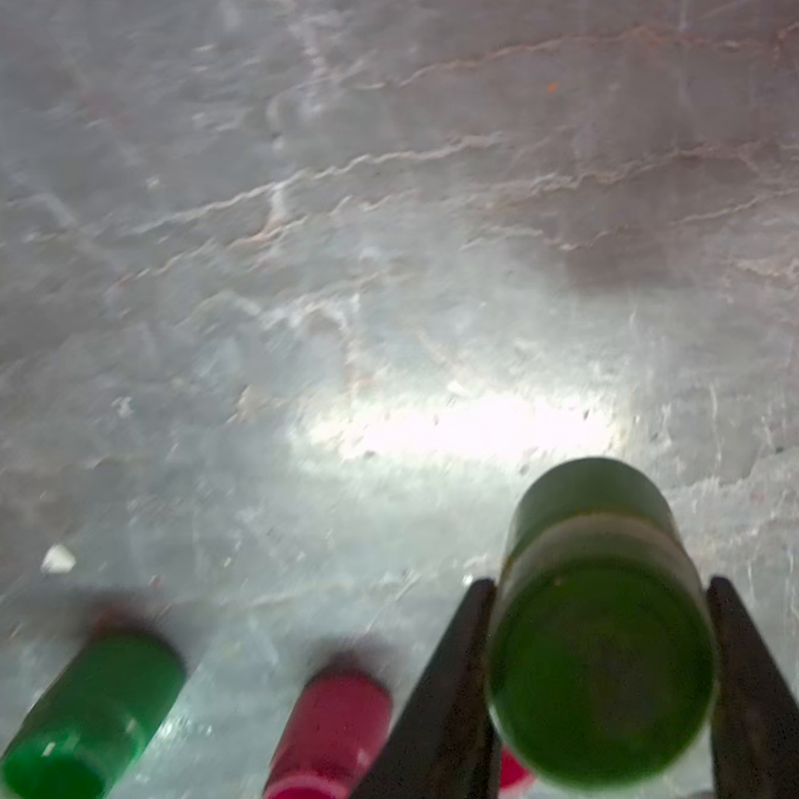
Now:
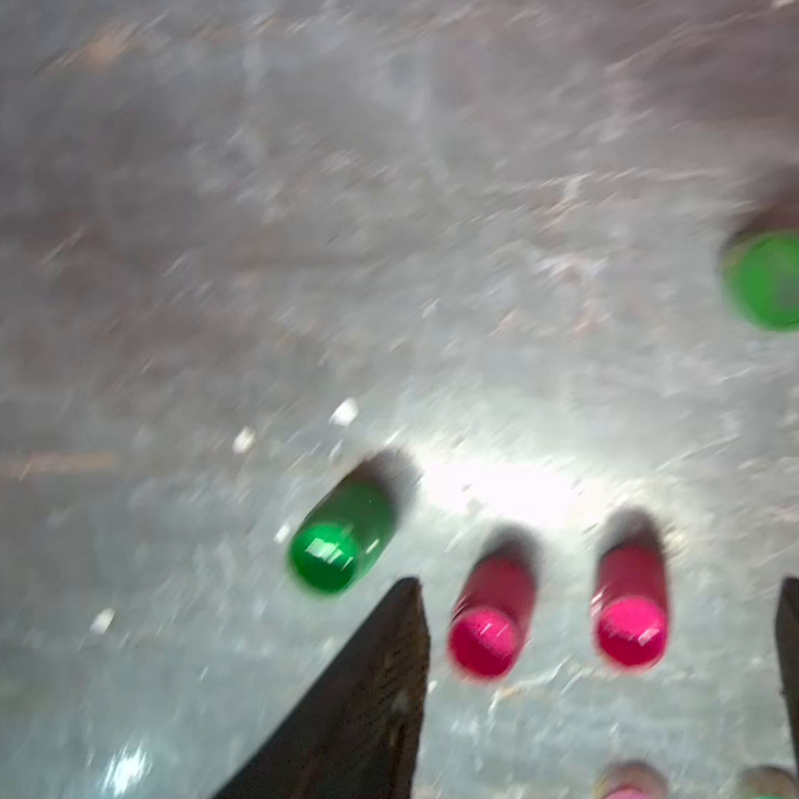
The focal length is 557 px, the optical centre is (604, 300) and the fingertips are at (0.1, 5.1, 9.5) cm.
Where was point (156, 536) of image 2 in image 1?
out of view
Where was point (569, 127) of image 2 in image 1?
[245, 105]
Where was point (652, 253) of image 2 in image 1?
[427, 272]
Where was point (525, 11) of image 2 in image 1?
out of view
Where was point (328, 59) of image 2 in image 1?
out of view
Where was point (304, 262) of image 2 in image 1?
out of view
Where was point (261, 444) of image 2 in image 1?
out of view
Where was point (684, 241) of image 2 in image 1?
[469, 248]
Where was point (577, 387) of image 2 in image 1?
[371, 464]
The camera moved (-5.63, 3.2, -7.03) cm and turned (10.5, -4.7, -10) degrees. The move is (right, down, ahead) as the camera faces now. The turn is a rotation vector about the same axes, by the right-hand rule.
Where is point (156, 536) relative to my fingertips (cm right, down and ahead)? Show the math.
In image 1: out of view, so can't triangulate
Estimated depth ≈ 25.7 cm
Right of the camera ≈ -20.7 cm
Down from the camera ≈ 10.2 cm
From the fingertips = (right, down, depth) - fingertips = (-20.7, 10.2, 25.7) - (0.1, 5.1, 9.5) = (-20.8, 5.1, 16.2) cm
Is that point where the fingertips would close? no
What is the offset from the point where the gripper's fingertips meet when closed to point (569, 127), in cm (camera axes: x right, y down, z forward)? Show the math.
In image 1: (245, 105)
Lens distortion: small
With the camera's turn undone = (245, 105) rotated by (-10.5, 4.7, 10) degrees = (349, 170)
Parallax in x = 349 - 569 = -220 px
Pixels from centre = 349 - 604 = -255 px
Depth = (focal length · move right - pixels from centre · move ahead) / parallax = (557 · (-5.63) - (-255) · (-7.03)) / (-220) = (-3135.91 - 1792.65) / (-220) = -4928.56 / (-220) = 22.4 cm
Right of the camera ≈ -1.4 cm
Down from the camera ≈ -6.5 cm
From the fingertips = (right, down, depth) - fingertips = (-1.4, -6.5, 22.4) - (0.1, 5.1, 9.5) = (-1.5, -11.6, 12.9) cm
Is that point where the fingertips would close? no
